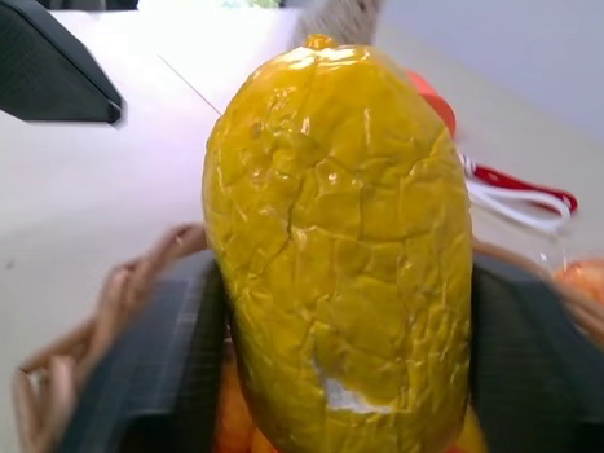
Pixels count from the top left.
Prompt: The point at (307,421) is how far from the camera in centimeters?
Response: 7.7

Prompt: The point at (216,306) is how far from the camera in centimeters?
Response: 8.0

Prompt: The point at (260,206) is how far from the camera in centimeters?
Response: 7.8

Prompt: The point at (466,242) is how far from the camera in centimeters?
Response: 8.1

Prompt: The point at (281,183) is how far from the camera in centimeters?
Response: 7.6

